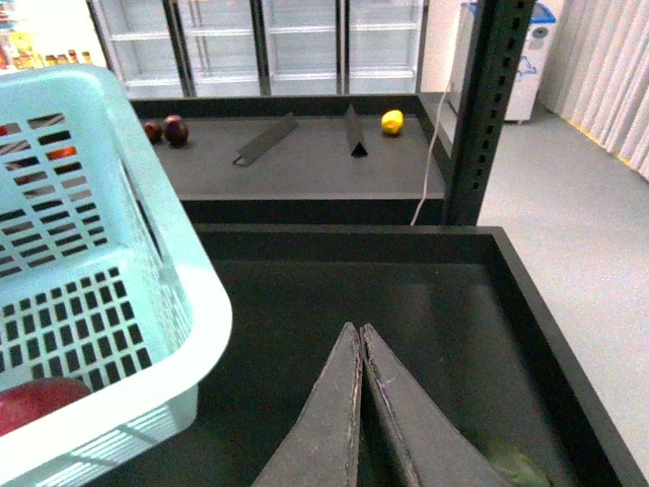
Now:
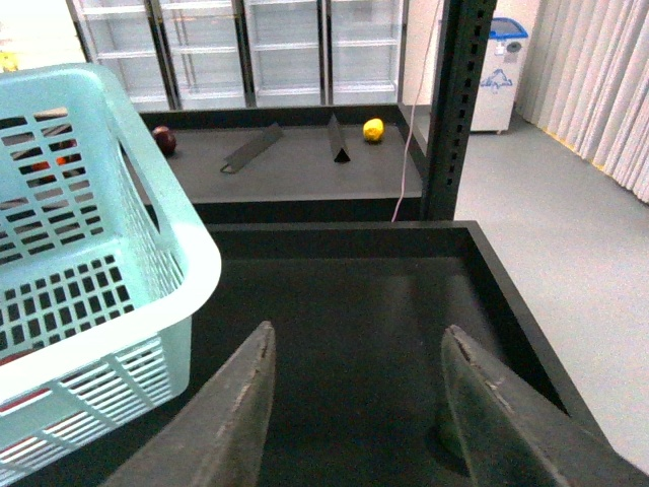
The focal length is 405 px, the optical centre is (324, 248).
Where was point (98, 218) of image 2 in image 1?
[102, 229]
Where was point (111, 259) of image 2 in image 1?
[115, 272]
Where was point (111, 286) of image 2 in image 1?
[114, 302]
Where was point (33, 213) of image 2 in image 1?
[32, 225]
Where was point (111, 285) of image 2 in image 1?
[114, 301]
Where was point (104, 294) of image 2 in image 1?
[108, 311]
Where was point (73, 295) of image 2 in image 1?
[75, 312]
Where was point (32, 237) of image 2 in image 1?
[31, 250]
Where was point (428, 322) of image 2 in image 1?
[449, 335]
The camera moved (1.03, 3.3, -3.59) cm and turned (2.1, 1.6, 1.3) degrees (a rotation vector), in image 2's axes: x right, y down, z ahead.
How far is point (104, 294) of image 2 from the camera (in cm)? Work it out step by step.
Same point in image 1: (108, 311)
Lens distortion: small
Corrected for the turn = (108, 311) rotated by (-2.1, -1.6, -1.3) degrees = (93, 333)
Shift in y = 333 − 294 = 39 px
Pixels from centre = 333 − 248 = 85 px
Depth = (focal length × move down − pixels from centre × move ahead) ÷ shift = (405 × 3.3 − 85 × (-3.59)) ÷ 39 = (1336.5 − (-305.15)) ÷ 39 = 1641.65 ÷ 39 = 42.1 cm
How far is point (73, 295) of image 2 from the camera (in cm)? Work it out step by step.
Same point in image 1: (75, 312)
Lens distortion: small
Corrected for the turn = (75, 312) rotated by (-2.1, -1.6, -1.3) degrees = (59, 335)
Shift in y = 335 − 295 = 40 px
Pixels from centre = 335 − 248 = 87 px
Depth = (focal length × move down − pixels from centre × move ahead) ÷ shift = (405 × 3.3 − 87 × (-3.59)) ÷ 40 = (1336.5 − (-312.33)) ÷ 40 = 1648.83 ÷ 40 = 41.2 cm
